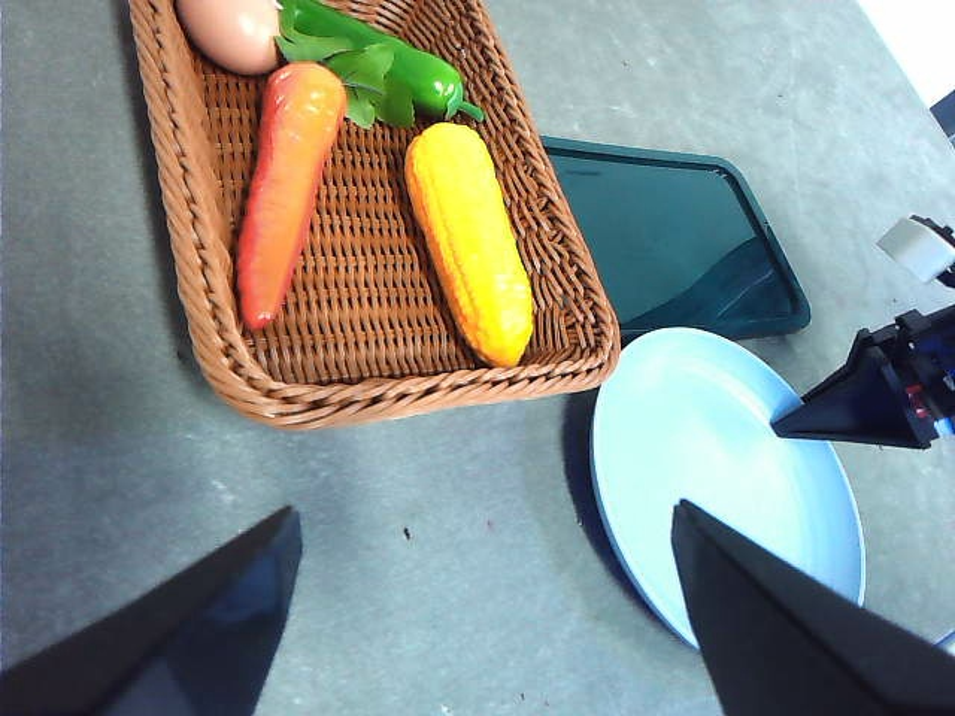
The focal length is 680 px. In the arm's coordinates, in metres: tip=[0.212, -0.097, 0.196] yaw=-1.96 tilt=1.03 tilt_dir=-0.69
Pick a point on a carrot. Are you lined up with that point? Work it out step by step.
Carrot: at (285, 166)
Going straight down, the gripper lands at: (282, 685)
Gap right in the picture ≈ -0.046 m
Gap up in the picture ≈ 0.206 m
Picture right, in the arm's axes = (cos(yaw), sin(yaw)) = (cos(-1.96), sin(-1.96)) = (-0.379, -0.925)
Picture up, in the arm's axes = (-sin(yaw), cos(yaw)) = (0.925, -0.379)
Move = gap right × picture right + gap up × picture up = -0.046 × (-0.379, -0.925) + 0.206 × (0.925, -0.379) = (0.208, -0.036) m
Target = tip + move = (0.212, -0.097) + (0.208, -0.036) = (0.420, -0.133) m
Distance to move = √(0.208² + (-0.036)²) = 0.211 m
Lined up (within 0.02 m)? 0.211 ≥ 0.02, so no
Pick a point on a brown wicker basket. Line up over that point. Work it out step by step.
Brown wicker basket: at (181, 224)
Going straight down, the gripper lands at: (282, 685)
Gap right in the picture ≈ -0.076 m
Gap up in the picture ≈ 0.141 m
Picture right, in the arm's axes = (cos(yaw), sin(yaw)) = (cos(-1.96), sin(-1.96)) = (-0.379, -0.925)
Picture up, in the arm's axes = (-sin(yaw), cos(yaw)) = (0.925, -0.379)
Move = gap right × picture right + gap up × picture up = -0.076 × (-0.379, -0.925) + 0.141 × (0.925, -0.379) = (0.159, 0.017) m
Target = tip + move = (0.212, -0.097) + (0.159, 0.017) = (0.371, -0.080) m
Distance to move = √(0.159² + 0.017²) = 0.160 m
Lined up already (within 0.02 m)? 0.160 ≥ 0.02, so no
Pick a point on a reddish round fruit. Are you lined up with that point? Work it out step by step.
Reddish round fruit: at (232, 27)
Going straight down, the gripper lands at: (282, 685)
Gap right in the picture ≈ -0.085 m
Gap up in the picture ≈ 0.283 m
Picture right, in the arm's axes = (cos(yaw), sin(yaw)) = (cos(-1.96), sin(-1.96)) = (-0.379, -0.925)
Picture up, in the arm's axes = (-sin(yaw), cos(yaw)) = (0.925, -0.379)
Move = gap right × picture right + gap up × picture up = -0.085 × (-0.379, -0.925) + 0.283 × (0.925, -0.379) = (0.294, -0.029) m
Target = tip + move = (0.212, -0.097) + (0.294, -0.029) = (0.506, -0.126) m
Distance to move = √(0.294² + (-0.029)²) = 0.295 m
Lined up (within 0.02 m)? 0.295 ≥ 0.02, so no
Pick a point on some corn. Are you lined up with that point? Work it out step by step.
Corn: at (470, 243)
Going straight down, the gripper lands at: (282, 685)
Gap right in the picture ≈ 0.046 m
Gap up in the picture ≈ 0.191 m
Picture right, in the arm's axes = (cos(yaw), sin(yaw)) = (cos(-1.96), sin(-1.96)) = (-0.379, -0.925)
Picture up, in the arm's axes = (-sin(yaw), cos(yaw)) = (0.925, -0.379)
Move = gap right × picture right + gap up × picture up = 0.046 × (-0.379, -0.925) + 0.191 × (0.925, -0.379) = (0.159, -0.115) m
Target = tip + move = (0.212, -0.097) + (0.159, -0.115) = (0.371, -0.212) m
Distance to move = √(0.159² + (-0.115)²) = 0.196 m
Lined up (within 0.02 m)? 0.196 ≥ 0.02, so no
